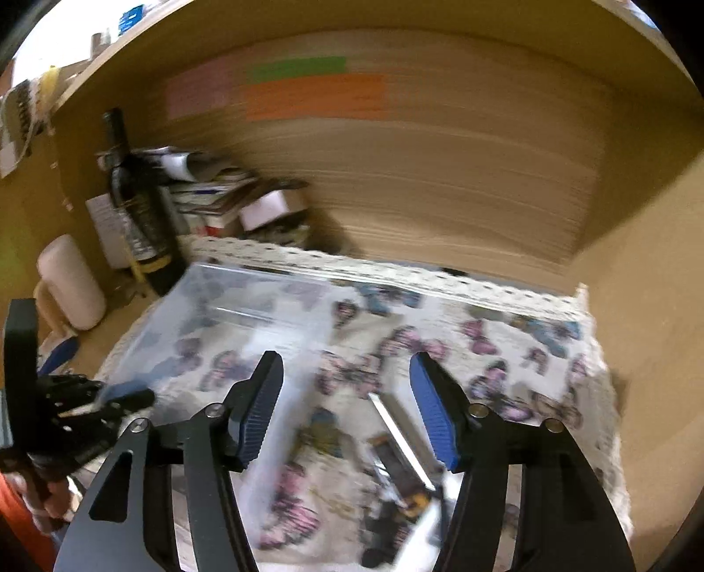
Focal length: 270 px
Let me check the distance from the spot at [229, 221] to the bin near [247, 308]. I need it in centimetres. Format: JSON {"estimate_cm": 13.3}
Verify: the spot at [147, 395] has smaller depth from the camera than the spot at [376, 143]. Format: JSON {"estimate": true}
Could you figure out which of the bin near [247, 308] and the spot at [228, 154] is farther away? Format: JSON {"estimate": "spot at [228, 154]"}
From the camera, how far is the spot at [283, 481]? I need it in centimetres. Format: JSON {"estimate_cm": 17.7}
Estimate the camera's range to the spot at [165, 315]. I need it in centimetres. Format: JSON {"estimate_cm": 30.3}
